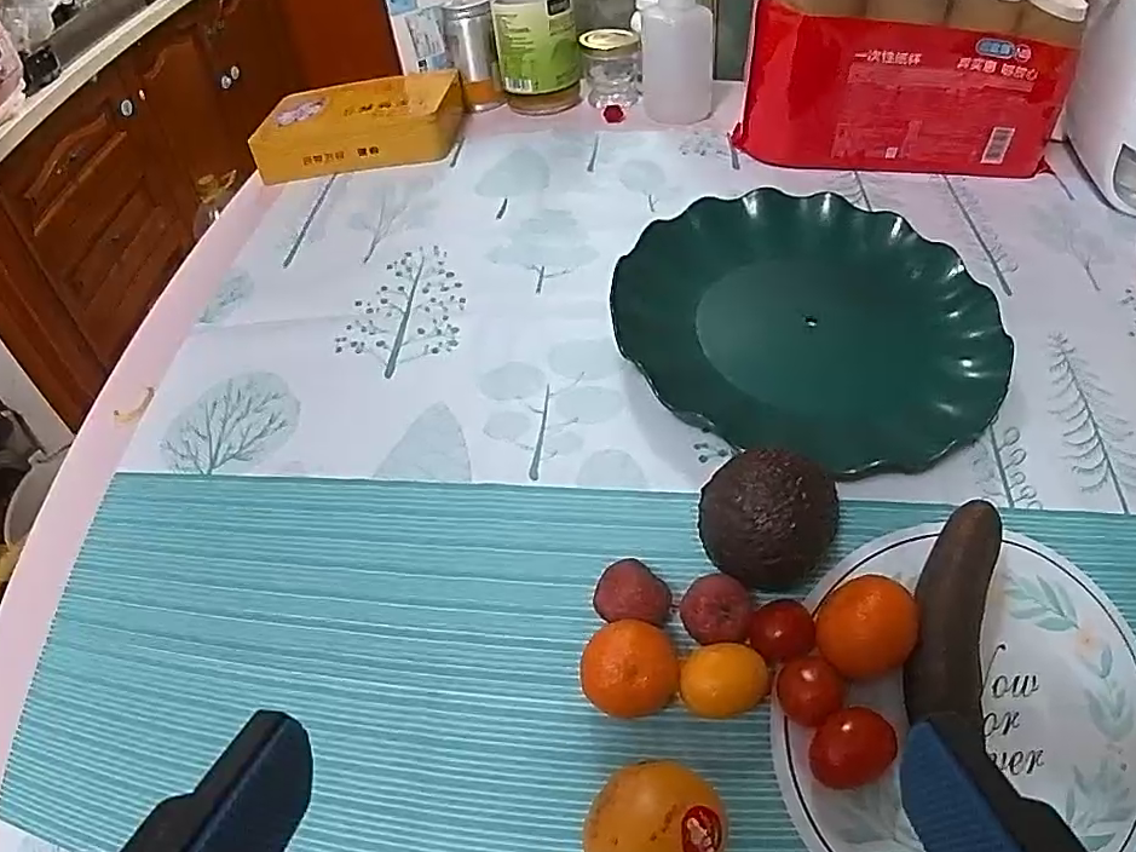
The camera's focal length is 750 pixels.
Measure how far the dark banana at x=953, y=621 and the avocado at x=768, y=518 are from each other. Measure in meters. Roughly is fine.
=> 0.09 meters.
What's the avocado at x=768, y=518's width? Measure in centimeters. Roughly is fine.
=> 6 centimeters.
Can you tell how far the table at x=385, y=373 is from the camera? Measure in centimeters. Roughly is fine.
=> 43 centimeters.
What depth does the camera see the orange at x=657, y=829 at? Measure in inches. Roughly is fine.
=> 9 inches.
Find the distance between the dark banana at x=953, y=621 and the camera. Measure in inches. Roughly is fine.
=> 11 inches.
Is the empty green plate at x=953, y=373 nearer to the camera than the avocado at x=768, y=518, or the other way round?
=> The avocado.
